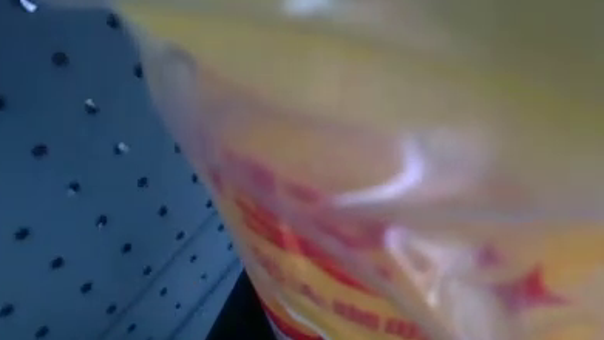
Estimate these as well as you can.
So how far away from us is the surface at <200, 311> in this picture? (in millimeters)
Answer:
326 mm.
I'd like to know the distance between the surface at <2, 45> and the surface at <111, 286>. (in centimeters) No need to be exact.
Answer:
12 cm.
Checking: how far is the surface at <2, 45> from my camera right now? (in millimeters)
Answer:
177 mm.
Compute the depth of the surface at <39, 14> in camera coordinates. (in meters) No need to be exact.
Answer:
0.18 m.
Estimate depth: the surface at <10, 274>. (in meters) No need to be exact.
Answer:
0.21 m.
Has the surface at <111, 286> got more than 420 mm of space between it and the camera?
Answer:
No.
